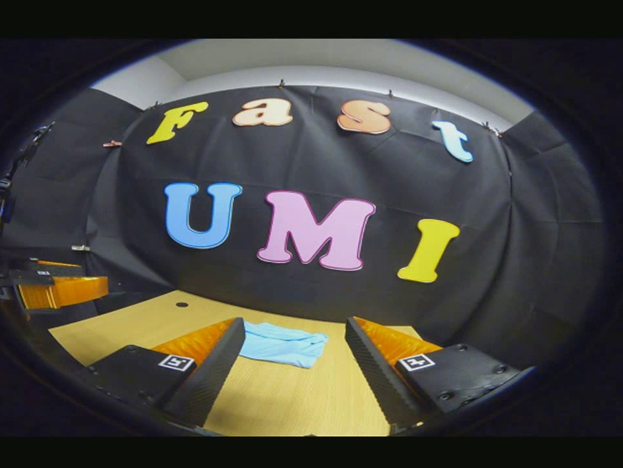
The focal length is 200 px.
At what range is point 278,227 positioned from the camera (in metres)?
0.68

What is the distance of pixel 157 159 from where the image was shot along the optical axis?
52.8 centimetres

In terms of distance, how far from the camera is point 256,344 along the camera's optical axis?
561 millimetres

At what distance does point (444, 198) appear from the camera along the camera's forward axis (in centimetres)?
61.9

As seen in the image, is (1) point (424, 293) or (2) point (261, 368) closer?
(2) point (261, 368)

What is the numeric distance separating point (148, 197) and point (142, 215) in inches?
3.36

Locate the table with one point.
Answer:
[281,402]

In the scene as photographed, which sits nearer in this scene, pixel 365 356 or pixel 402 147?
pixel 365 356

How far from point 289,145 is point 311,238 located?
37.9cm

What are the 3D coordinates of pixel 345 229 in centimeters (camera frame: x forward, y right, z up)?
(66.8, 11.6, 1.7)

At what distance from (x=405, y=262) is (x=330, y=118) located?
0.67 m

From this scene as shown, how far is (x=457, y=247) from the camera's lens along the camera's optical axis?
2.107 ft

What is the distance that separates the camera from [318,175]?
63.5cm

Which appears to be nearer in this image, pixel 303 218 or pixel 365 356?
pixel 365 356

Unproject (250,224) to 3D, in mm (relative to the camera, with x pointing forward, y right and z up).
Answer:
(684, -216, 41)

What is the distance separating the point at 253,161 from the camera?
2.087ft

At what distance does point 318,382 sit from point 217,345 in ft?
1.73

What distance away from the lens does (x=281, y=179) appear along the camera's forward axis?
2.113ft
